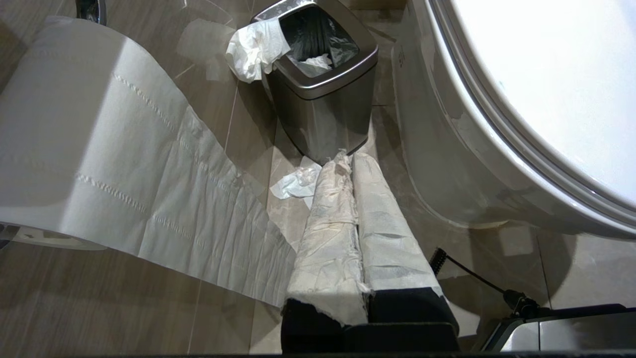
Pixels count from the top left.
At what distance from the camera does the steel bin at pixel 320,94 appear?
22.9 in
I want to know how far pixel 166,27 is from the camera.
13.7 in
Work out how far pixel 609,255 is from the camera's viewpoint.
25.3 in
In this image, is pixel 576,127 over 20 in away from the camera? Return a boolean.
false
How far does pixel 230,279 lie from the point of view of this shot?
11.7 in
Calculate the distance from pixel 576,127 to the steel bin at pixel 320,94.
15.0 in
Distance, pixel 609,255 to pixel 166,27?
33.8 in
